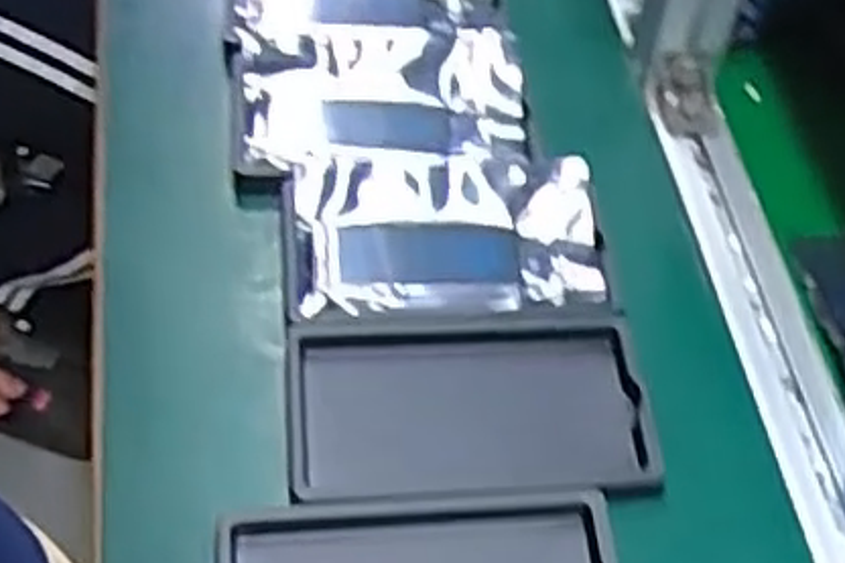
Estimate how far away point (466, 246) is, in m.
0.596
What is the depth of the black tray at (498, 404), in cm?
55.0
